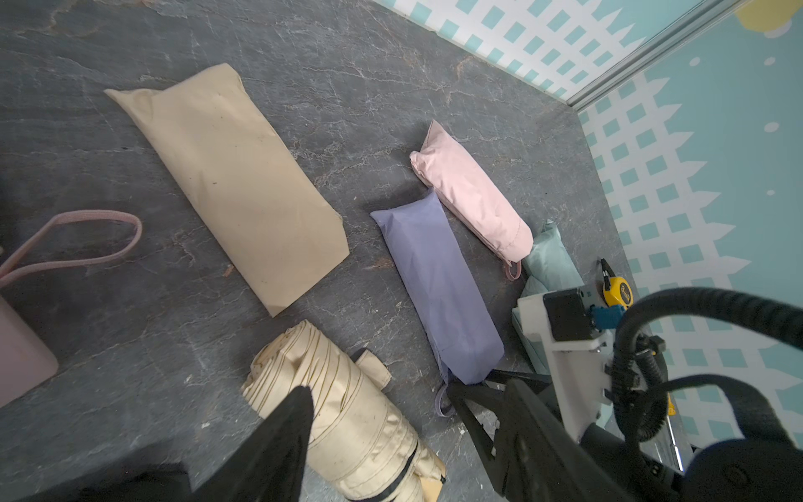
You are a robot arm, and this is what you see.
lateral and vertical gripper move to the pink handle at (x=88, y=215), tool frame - Left by 7.0 in, up by 1.2 in.
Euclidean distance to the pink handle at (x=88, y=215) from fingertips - 7.8 in.
